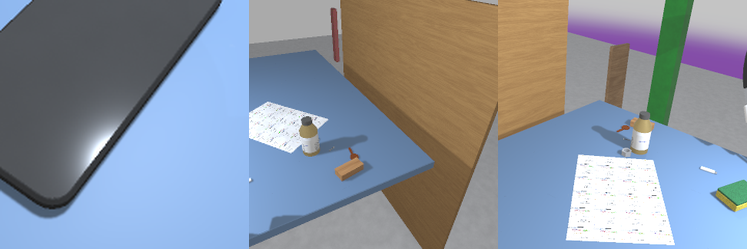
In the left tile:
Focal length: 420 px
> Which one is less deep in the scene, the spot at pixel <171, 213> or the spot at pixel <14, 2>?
The spot at pixel <171, 213>
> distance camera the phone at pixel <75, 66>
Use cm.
Roughly 17.9 centimetres
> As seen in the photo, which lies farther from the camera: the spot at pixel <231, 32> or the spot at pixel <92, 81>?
The spot at pixel <231, 32>
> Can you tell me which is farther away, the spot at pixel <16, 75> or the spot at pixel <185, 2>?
The spot at pixel <185, 2>
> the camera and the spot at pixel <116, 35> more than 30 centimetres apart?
No
